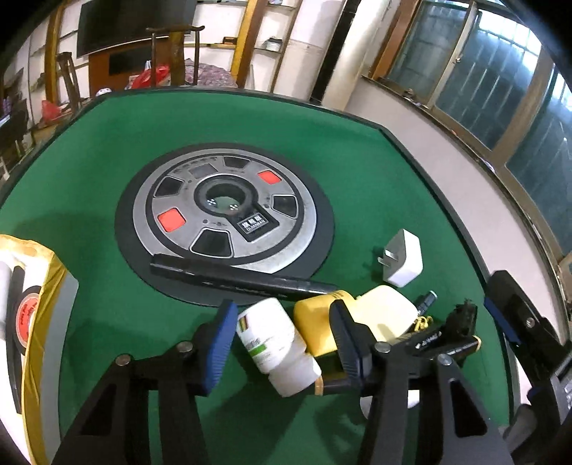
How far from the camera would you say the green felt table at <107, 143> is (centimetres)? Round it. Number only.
23
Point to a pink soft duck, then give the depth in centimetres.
not found
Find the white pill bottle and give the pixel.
<275, 351>
